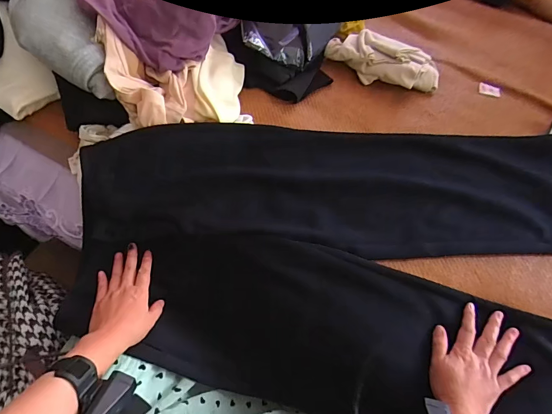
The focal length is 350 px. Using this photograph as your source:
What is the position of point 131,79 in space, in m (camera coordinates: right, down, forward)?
(-0.254, -0.224, 0.592)

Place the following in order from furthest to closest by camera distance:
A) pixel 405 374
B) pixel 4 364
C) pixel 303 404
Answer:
pixel 4 364, pixel 303 404, pixel 405 374

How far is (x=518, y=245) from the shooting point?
600 mm

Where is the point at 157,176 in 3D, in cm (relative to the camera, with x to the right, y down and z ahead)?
(-20.3, -5.3, 58.2)

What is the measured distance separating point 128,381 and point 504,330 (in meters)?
0.55

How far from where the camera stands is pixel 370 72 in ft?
2.44

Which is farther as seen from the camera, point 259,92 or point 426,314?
point 259,92

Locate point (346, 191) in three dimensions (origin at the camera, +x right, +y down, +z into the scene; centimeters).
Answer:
(12.1, -2.8, 60.5)

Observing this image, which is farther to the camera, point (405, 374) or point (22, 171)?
point (22, 171)

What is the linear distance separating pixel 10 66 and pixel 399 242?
2.529ft

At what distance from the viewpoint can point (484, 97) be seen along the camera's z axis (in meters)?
0.76

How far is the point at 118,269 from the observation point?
56.7 cm

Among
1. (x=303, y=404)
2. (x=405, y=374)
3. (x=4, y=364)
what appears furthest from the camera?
(x=4, y=364)

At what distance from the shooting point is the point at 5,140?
633 millimetres

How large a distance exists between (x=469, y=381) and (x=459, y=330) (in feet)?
0.23

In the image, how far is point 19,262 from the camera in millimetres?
653

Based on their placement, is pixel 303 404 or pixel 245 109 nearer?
pixel 303 404

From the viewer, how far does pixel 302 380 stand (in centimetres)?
58.9

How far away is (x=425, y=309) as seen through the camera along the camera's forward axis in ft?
1.77

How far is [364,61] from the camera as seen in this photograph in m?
0.74

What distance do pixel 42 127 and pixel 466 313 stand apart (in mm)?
809

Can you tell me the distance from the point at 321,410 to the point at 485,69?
0.78 m

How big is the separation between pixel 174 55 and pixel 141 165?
20.9 centimetres
